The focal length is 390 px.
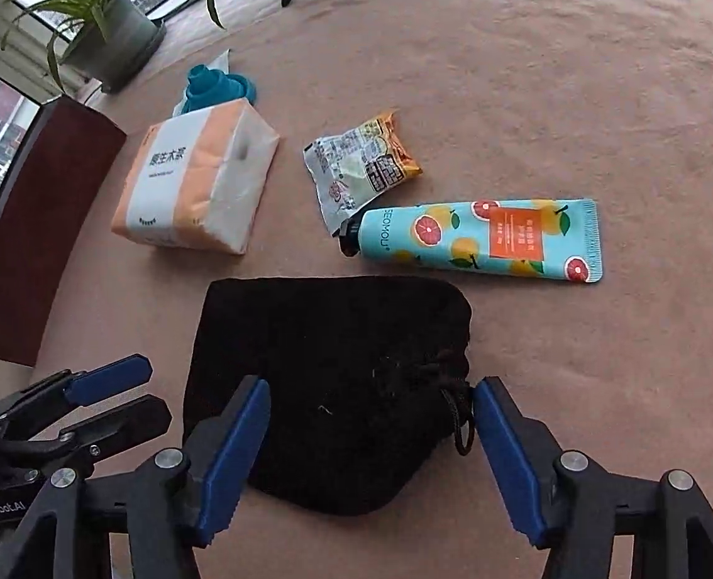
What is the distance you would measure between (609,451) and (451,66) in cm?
21.4

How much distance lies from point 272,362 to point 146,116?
365 millimetres

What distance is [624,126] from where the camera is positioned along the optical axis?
14.3 centimetres

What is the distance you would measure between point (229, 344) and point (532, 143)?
6.99 inches

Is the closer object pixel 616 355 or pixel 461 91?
pixel 616 355

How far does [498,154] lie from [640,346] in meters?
0.109

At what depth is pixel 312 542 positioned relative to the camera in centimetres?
15.7

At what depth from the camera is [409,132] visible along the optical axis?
0.196 meters

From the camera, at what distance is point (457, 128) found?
0.603ft

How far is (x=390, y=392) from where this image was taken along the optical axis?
0.121m

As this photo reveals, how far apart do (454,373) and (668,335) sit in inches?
3.60

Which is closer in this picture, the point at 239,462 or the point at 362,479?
the point at 239,462

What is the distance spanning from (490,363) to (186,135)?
0.215m

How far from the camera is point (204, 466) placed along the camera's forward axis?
74 millimetres

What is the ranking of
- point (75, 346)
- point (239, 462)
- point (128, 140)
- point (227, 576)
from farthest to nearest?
point (128, 140) → point (75, 346) → point (227, 576) → point (239, 462)

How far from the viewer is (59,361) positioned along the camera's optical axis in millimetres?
315

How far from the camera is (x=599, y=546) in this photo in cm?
4.7

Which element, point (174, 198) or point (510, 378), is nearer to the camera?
point (510, 378)

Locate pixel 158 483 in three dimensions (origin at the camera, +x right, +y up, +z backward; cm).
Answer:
(-4.1, -4.0, -6.6)

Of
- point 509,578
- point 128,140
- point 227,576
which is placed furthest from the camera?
point 128,140

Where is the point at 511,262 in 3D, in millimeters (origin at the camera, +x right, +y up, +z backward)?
(62, 11, -147)

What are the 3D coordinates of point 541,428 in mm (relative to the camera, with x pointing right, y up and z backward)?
(46, -35, -85)

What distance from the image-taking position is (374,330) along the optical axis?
142 millimetres
